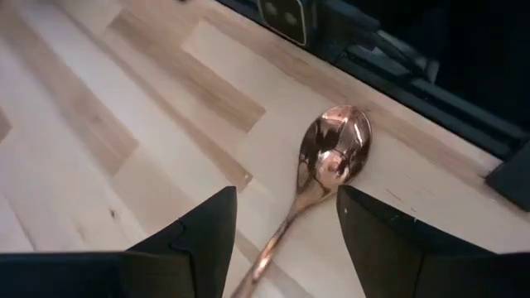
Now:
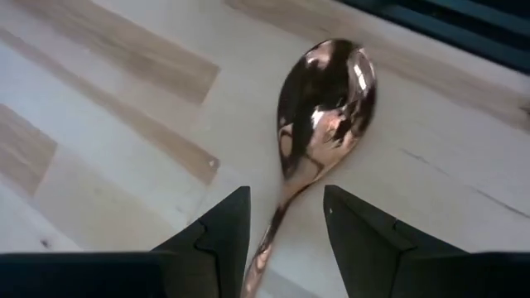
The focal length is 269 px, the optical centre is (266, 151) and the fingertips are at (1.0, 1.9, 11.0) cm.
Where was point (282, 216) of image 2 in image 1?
[291, 223]
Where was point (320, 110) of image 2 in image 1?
[328, 150]
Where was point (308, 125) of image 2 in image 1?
[319, 158]
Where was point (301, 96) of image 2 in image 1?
[317, 139]
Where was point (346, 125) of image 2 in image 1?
[345, 163]
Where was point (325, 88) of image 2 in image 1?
[334, 136]
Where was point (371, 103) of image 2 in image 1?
[366, 152]
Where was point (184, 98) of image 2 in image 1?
[236, 127]
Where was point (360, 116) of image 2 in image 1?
[356, 158]
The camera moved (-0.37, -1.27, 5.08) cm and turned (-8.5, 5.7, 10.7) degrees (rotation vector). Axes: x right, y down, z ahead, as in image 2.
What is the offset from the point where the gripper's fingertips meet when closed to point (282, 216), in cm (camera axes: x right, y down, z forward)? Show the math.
Match in image 1: (291, 223)
Lens distortion: small
Without the rotation = (291, 223) rotated by (8.5, -5.7, -10.7) degrees = (273, 178)
Parallax in y = 178 - 216 = -38 px
Pixels from centre = 178 - 151 = 27 px
Depth = (focal length · move down - pixels from centre · move ahead) / parallax = (269 · (-1.27) - 27 · 5.08) / (-38) = (-341.63 - 137.16) / (-38) = -478.79 / (-38) = 12.6 cm
Right of the camera = (x - centre x) · depth / focal length = (282 - 266) · 12.6 / 269 = 0.7 cm
Down from the camera = (y - centre y) · depth / focal length = (216 - 151) · 12.6 / 269 = 3.0 cm
Offset = (right, down, depth) - fingertips = (0.7, 3.0, 12.6) - (1.0, 1.9, 11.0) = (-0.3, 1.1, 1.6) cm
Between the fingers? maybe
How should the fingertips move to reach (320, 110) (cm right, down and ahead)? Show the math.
Match in image 1: (328, 150)
Lens distortion: small
Without the rotation = (328, 150) rotated by (8.5, -5.7, -10.7) degrees = (296, 101)
Parallax in x = 296 - 320 = -24 px
Pixels from centre = 296 - 266 = 30 px
Depth = (focal length · move right - pixels from centre · move ahead) / parallax = (269 · (-0.37) - 30 · 5.08) / (-24) = (-99.53 - 152.4) / (-24) = -251.93 / (-24) = 10.5 cm
Right of the camera = (x - centre x) · depth / focal length = (320 - 266) · 10.5 / 269 = 2.1 cm
Down from the camera = (y - centre y) · depth / focal length = (110 - 151) · 10.5 / 269 = -1.6 cm
Offset = (right, down, depth) - fingertips = (2.1, -1.6, 10.5) - (1.0, 1.9, 11.0) = (1.1, -3.5, -0.5) cm
Between the fingers? no
